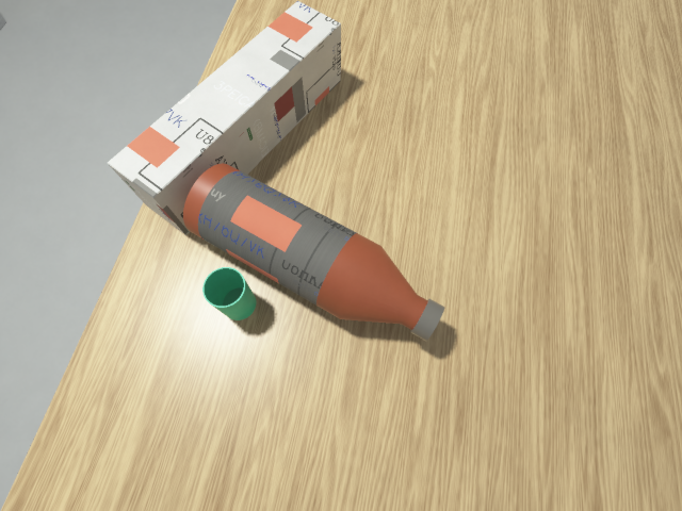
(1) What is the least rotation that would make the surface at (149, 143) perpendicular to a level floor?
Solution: around 90 deg
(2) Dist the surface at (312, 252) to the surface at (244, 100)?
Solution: around 15.3 cm
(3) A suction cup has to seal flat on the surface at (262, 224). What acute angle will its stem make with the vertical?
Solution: around 13 deg
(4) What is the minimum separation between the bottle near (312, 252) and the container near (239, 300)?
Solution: around 1.1 cm
